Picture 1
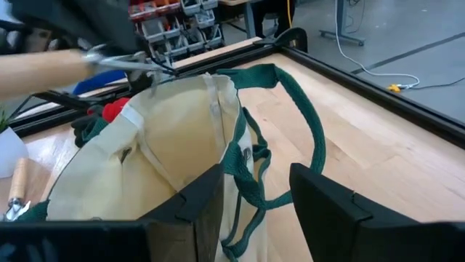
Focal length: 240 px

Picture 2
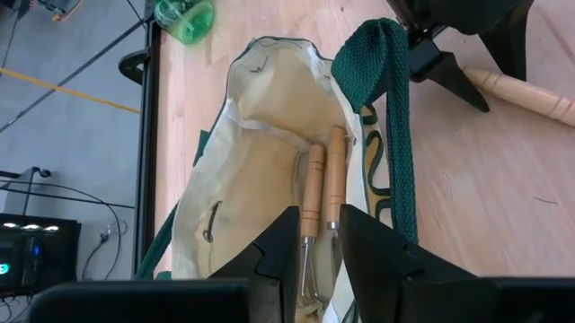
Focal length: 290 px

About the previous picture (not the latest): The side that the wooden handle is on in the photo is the left.
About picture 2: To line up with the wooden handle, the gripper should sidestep right.
